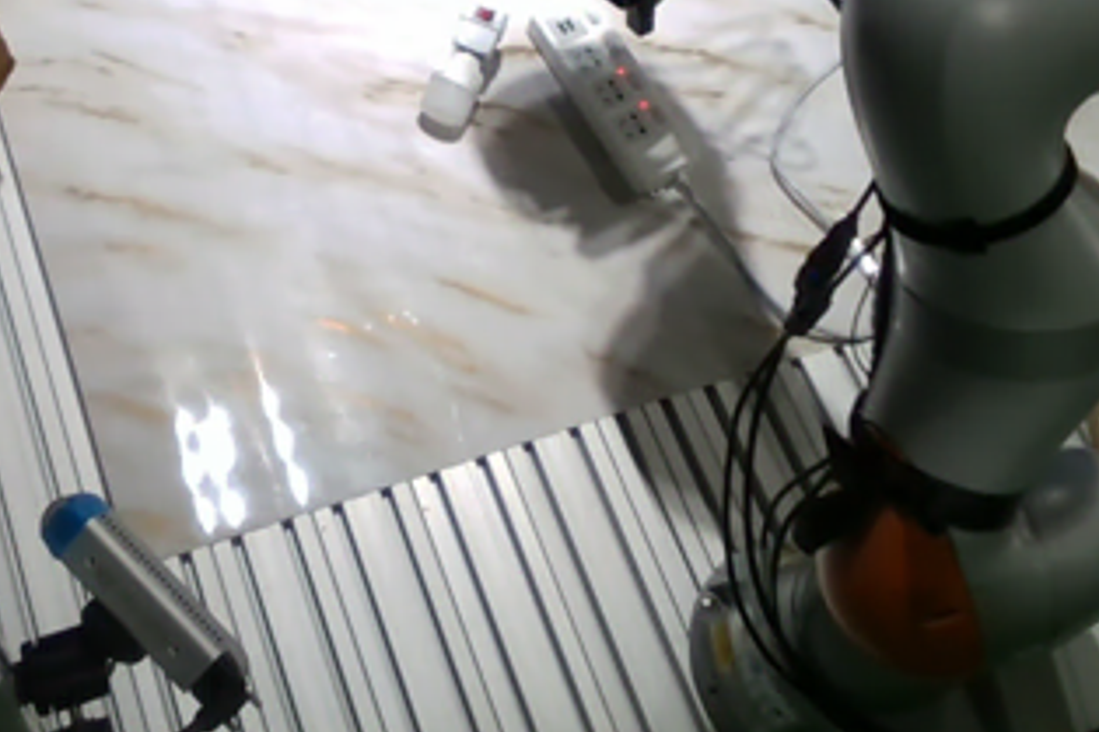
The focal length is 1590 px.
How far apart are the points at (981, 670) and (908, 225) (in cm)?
28.7
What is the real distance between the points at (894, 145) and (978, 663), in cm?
34.1
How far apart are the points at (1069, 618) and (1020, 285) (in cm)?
23.4
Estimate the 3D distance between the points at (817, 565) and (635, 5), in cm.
51.0
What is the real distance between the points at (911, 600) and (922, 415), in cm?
11.4
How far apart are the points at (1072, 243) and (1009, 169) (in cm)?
6.8
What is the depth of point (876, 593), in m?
0.954
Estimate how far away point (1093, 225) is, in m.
0.858
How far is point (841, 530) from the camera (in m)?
0.971
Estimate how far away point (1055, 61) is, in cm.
79.2
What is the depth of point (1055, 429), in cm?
90.7
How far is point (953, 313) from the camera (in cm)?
89.5
